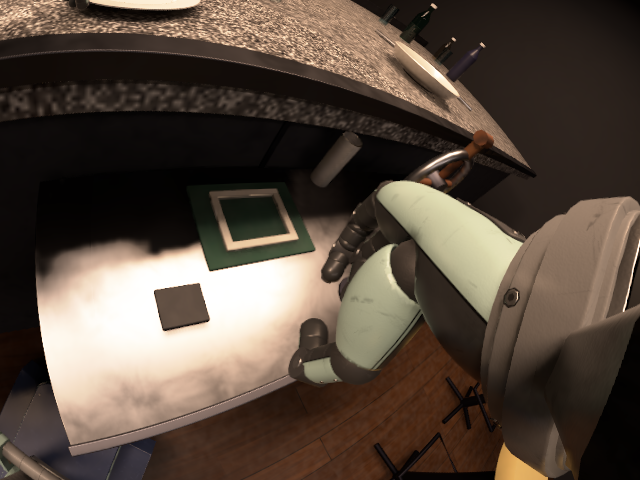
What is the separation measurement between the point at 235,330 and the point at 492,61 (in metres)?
3.050

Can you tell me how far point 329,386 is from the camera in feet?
4.121

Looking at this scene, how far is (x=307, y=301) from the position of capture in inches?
16.55

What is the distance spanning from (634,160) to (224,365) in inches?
113.84

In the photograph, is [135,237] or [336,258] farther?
[135,237]

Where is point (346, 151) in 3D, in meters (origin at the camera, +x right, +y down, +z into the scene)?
(0.047, -0.156, 0.496)

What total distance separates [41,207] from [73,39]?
9.37 inches

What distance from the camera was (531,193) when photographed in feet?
6.803

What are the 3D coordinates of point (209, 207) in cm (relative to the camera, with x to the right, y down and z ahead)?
(-16.0, -4.7, 40.2)

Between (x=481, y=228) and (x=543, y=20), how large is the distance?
10.433ft

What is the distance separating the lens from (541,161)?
6.405ft

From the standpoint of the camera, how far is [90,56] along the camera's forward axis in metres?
0.147

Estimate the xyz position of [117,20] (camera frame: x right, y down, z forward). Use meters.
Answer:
(-0.212, -0.229, 0.190)

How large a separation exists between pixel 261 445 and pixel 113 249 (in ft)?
3.425

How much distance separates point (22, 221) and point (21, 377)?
0.668m

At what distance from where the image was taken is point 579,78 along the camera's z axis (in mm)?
1491

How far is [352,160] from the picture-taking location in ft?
2.247

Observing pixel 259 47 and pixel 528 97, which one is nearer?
pixel 259 47

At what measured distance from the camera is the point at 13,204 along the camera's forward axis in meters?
0.286

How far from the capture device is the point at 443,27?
2.337m

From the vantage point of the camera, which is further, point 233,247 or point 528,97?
point 528,97

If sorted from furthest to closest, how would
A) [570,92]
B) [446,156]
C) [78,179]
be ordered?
[570,92] > [446,156] > [78,179]

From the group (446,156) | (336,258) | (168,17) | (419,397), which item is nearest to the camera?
(336,258)
